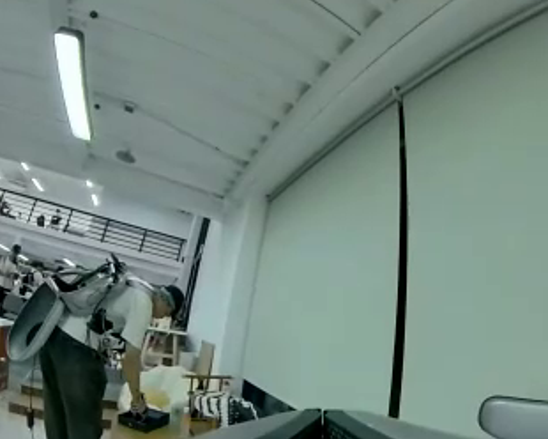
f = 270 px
Q1. Pixel (154, 96) — depth? Give it in feet. A rough figure will do.
A1. Maybe 8 feet.

Q2. Tell which is farther away: pixel (322, 161) or pixel (359, 323).
A2. The more distant is pixel (322, 161).

Q3. please estimate depth for pixel (317, 261)
Give it in feet. A rough figure will do.
A3. Somewhere near 5 feet.

Q4. Guess how far pixel (419, 216) is from the lens. Give it in feet. A rough figure will do.
A4. Roughly 3 feet.

Q5. Now determine: pixel (151, 238) or pixel (373, 59), which is farther from the camera?
A5. That's pixel (151, 238).

